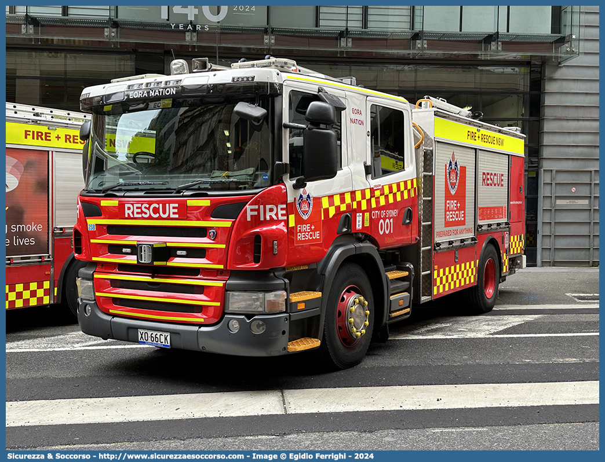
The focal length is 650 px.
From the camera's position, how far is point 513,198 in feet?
36.1

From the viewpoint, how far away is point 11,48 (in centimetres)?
1574

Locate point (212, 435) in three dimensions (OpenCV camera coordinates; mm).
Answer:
(-644, 1469, 4672)

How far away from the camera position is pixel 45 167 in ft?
27.1

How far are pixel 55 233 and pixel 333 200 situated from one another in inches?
163

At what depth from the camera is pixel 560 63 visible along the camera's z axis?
683 inches

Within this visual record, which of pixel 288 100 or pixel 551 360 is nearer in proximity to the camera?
pixel 288 100

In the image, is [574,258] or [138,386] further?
[574,258]

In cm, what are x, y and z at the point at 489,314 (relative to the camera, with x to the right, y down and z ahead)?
(287, 127, 995)

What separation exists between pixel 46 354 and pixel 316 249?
342cm

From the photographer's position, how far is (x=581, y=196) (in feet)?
57.7

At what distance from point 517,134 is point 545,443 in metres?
7.66

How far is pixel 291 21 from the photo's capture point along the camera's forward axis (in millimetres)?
16422

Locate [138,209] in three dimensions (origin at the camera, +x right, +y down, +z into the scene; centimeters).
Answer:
(-145, -19, 577)

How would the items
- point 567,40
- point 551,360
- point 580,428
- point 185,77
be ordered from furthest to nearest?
point 567,40, point 551,360, point 185,77, point 580,428

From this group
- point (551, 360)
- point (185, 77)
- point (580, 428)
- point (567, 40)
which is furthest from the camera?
point (567, 40)

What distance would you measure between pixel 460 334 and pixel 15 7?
12.8 metres

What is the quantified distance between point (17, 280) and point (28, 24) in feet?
31.3

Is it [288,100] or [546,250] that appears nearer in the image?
[288,100]

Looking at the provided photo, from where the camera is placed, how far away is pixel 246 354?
546cm

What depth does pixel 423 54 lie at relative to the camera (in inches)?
661

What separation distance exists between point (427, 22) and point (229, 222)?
13.1 m

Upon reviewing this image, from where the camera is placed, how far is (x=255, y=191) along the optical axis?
540 cm
